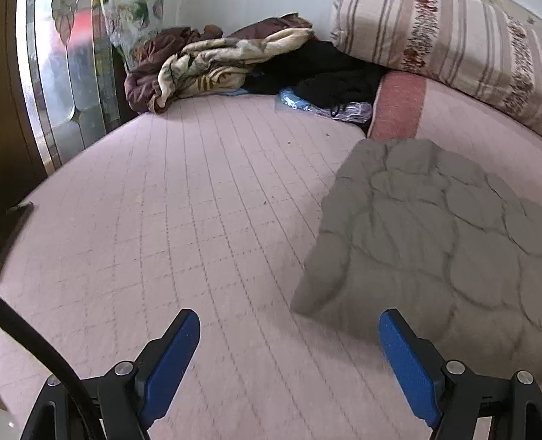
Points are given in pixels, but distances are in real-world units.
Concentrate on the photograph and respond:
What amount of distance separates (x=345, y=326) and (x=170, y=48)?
87.2 centimetres

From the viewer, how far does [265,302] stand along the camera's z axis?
25.5 cm

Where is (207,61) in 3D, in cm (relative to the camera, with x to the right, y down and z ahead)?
(-17.2, -42.0, 60.4)

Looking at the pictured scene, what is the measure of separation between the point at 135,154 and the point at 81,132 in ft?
1.75

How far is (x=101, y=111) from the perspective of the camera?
0.78m

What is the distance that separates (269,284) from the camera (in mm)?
272

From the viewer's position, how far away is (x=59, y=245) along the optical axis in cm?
27.9

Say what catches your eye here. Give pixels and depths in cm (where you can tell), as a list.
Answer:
- phone (8, 232)
- striped bolster (457, 49): 42.1 cm
- pink quilted bed (204, 210): 35.0 cm
- grey-green quilted padded jacket (457, 250): 20.4 cm

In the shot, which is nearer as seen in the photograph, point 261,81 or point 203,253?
point 203,253

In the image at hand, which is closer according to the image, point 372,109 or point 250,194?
point 250,194

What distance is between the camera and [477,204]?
251 millimetres

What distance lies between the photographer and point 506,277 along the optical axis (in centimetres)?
18.2

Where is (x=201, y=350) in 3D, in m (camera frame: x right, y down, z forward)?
(-0.063, 0.113, 0.209)

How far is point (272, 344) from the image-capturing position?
0.731 ft

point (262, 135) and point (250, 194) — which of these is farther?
point (262, 135)

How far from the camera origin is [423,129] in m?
0.52

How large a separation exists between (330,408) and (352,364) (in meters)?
0.05

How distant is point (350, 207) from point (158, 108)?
0.54 m
